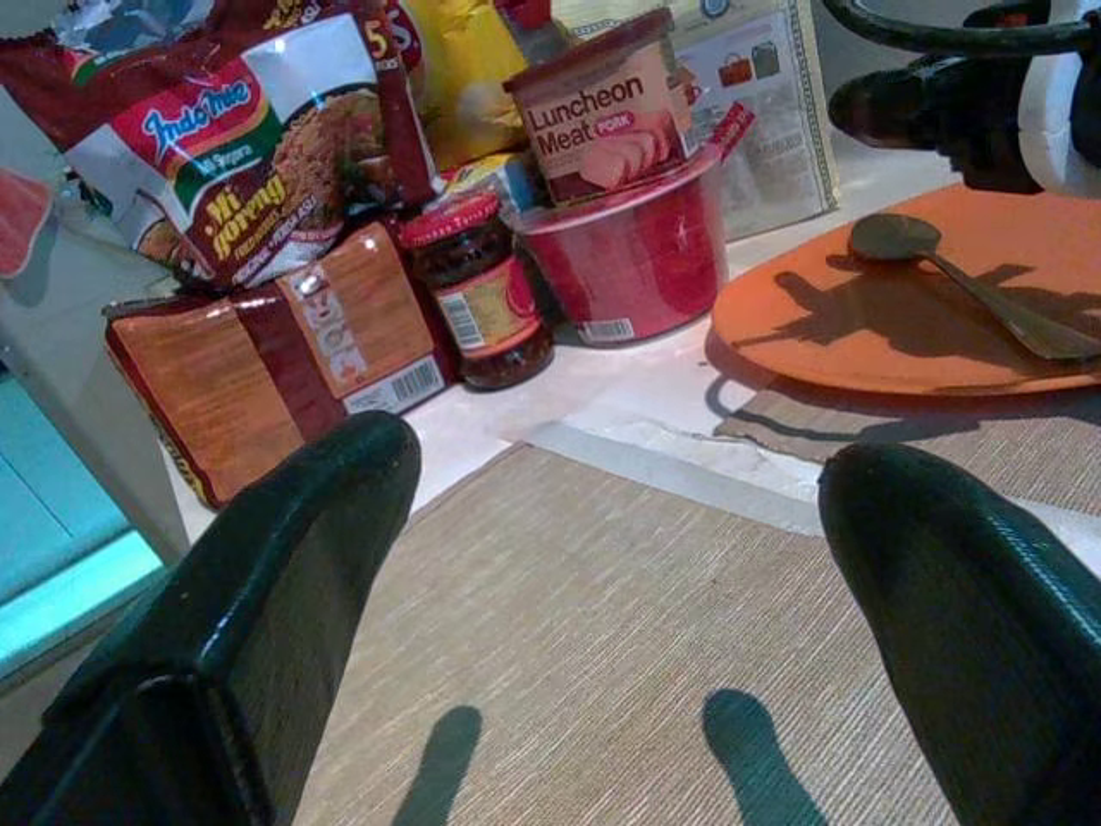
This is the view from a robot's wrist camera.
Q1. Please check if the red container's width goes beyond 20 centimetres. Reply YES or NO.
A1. NO

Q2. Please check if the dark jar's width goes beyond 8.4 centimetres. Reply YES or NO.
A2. NO

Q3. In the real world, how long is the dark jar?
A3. 10.6 centimetres

